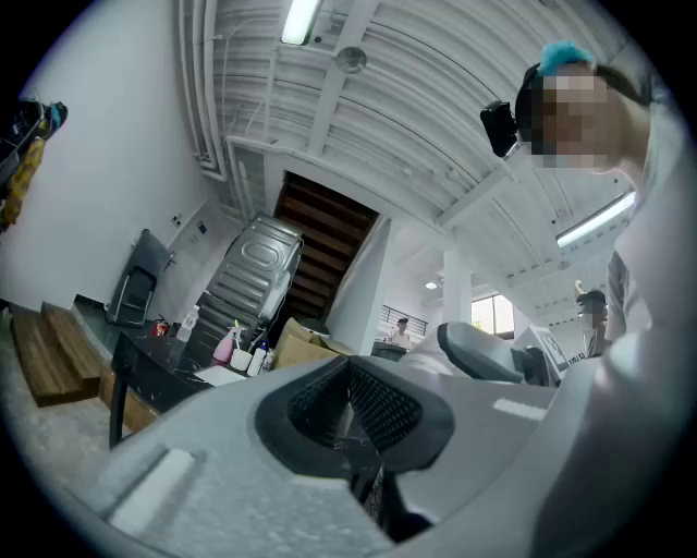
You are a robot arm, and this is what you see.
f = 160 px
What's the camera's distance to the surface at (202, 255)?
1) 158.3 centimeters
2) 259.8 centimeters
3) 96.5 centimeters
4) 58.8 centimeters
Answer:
2
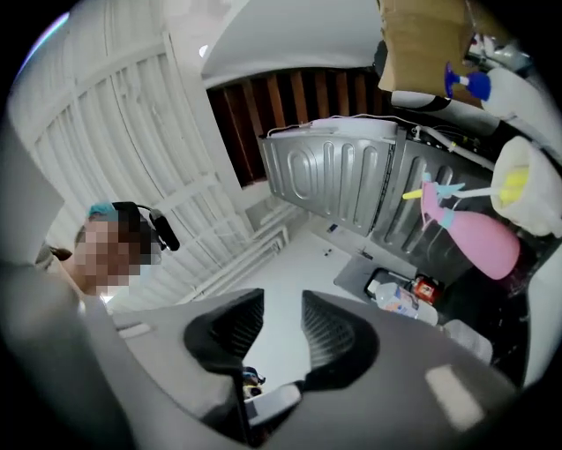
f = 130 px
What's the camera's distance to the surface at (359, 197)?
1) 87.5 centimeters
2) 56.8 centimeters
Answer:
2
